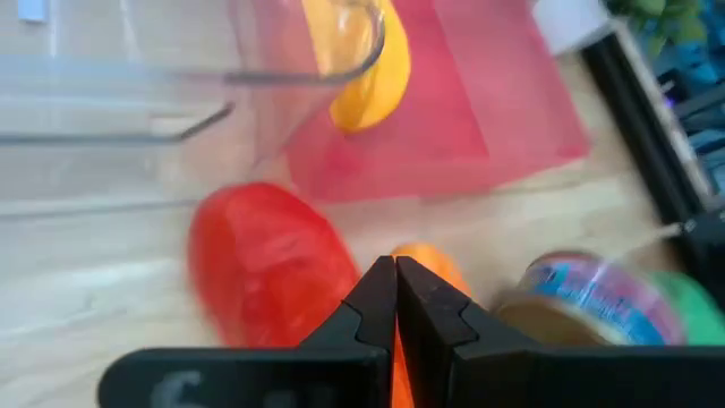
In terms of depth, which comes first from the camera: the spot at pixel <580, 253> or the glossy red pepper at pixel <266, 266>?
glossy red pepper at pixel <266, 266>

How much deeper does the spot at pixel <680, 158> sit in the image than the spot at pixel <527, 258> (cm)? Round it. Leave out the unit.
16

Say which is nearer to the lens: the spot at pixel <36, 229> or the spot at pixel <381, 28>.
spot at pixel <36, 229>

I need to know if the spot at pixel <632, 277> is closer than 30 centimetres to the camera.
yes

